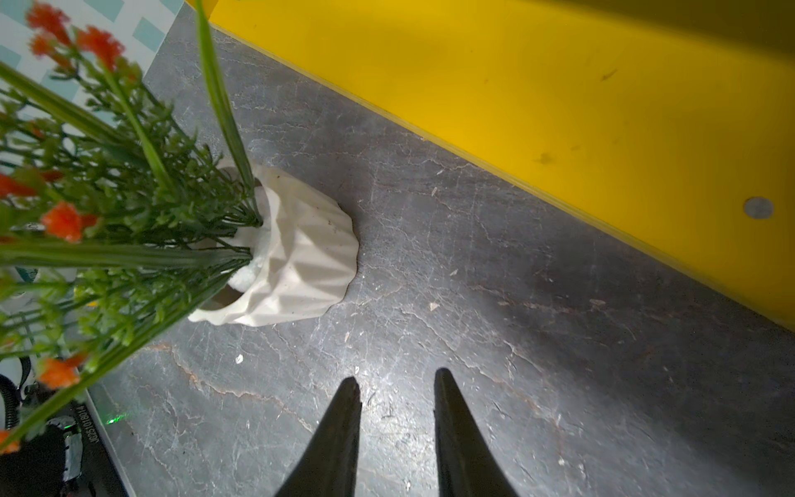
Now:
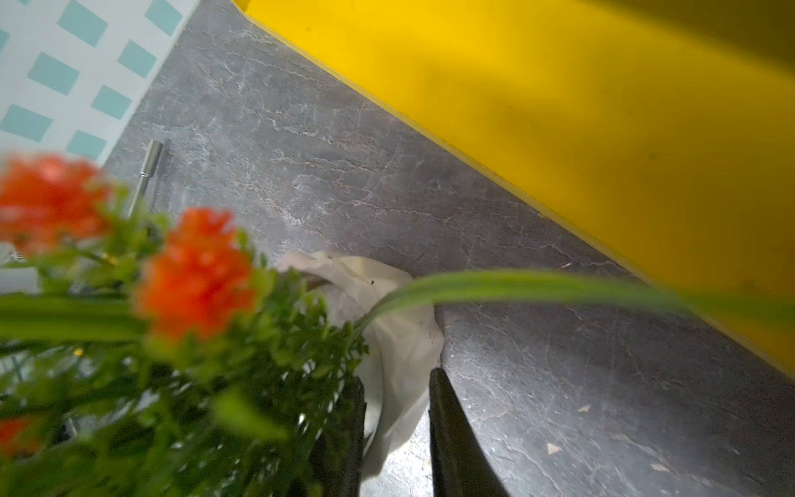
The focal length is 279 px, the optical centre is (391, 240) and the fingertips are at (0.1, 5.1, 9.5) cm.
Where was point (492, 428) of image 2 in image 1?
[392, 300]
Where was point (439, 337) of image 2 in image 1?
[352, 240]
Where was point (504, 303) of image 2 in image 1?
[399, 208]
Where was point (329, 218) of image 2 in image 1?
[275, 169]
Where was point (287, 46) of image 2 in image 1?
[242, 43]
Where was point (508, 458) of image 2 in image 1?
[403, 320]
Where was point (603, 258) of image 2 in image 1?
[464, 162]
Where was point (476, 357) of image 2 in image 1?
[381, 251]
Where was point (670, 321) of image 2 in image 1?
[509, 198]
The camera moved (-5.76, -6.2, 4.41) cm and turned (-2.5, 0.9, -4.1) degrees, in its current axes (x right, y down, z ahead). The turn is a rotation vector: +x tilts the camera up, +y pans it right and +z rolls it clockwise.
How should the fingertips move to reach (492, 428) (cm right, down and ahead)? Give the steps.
Same point in image 1: (392, 300)
Lens distortion: small
Without the rotation = (392, 300) rotated by (2.5, -0.9, 4.1) degrees = (384, 287)
Disparity in y = 287 - 428 = -141 px
Pixels from centre = 287 - 240 = 47 px
Depth = (focal length * move down - pixels from centre * move ahead) / disparity = (279 * (-6.2) - 47 * 4.41) / (-141) = (-1729.8 - 207.27) / (-141) = -1937.07 / (-141) = 13.7 cm
Right of the camera ~ 5.0 cm
Down from the camera ~ 8.6 cm
Offset = (right, down, depth) - fingertips = (5.0, 8.6, 13.7) - (0.1, 5.1, 9.5) = (4.9, 3.5, 4.2) cm
Would closing now pinch that exact spot? no
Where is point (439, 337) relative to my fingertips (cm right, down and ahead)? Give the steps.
Same point in image 1: (352, 240)
Lens distortion: small
Without the rotation = (352, 240) rotated by (2.5, -0.9, 4.1) degrees = (348, 225)
Disparity in y = 225 - 337 = -112 px
Pixels from centre = 225 - 240 = -15 px
Depth = (focal length * move down - pixels from centre * move ahead) / disparity = (279 * (-6.2) - (-15) * 4.41) / (-112) = (-1729.8 - (-66.15)) / (-112) = -1663.65 / (-112) = 14.9 cm
Right of the camera ~ 2.6 cm
Down from the camera ~ 4.8 cm
Offset = (right, down, depth) - fingertips = (2.6, 4.8, 14.9) - (0.1, 5.1, 9.5) = (2.5, -0.3, 5.4) cm
Would closing now pinch that exact spot? no
